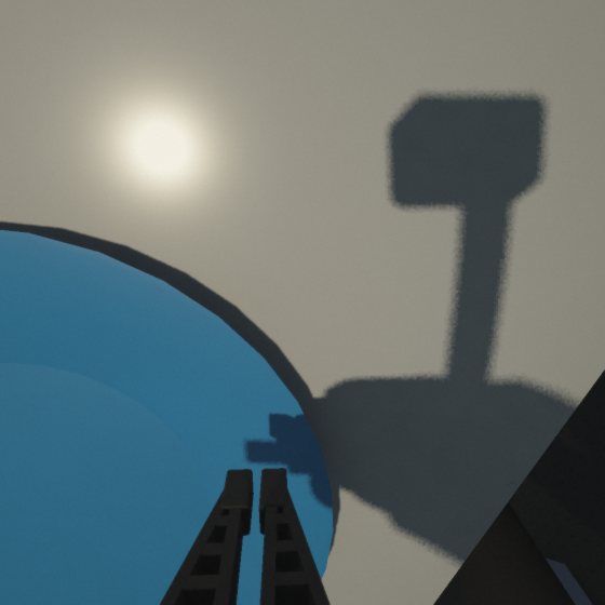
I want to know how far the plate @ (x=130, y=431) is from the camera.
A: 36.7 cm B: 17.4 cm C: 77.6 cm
B
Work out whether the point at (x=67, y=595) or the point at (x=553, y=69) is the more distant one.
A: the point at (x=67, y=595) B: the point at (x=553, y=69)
A
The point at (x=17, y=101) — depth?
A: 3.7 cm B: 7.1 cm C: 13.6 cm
C
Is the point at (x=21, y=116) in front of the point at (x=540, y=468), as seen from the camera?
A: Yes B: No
A
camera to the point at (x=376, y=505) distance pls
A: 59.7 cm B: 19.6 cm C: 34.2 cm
B
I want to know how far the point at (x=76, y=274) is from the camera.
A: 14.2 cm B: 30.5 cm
A
